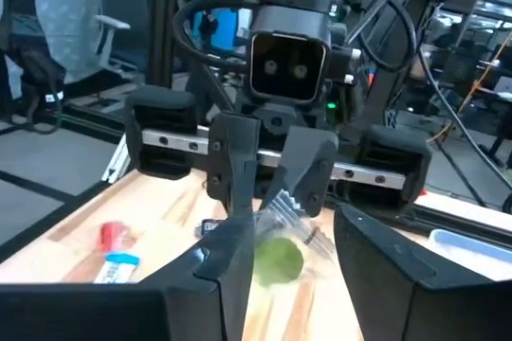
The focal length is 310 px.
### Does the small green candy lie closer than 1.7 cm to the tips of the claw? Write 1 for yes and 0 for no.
0

